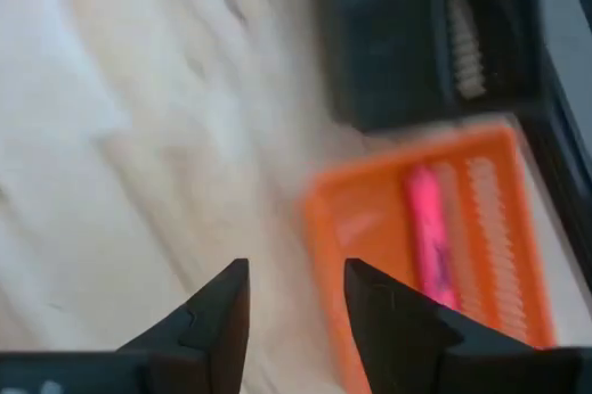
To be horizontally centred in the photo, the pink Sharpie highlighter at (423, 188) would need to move left.
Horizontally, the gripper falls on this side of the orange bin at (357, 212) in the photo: left
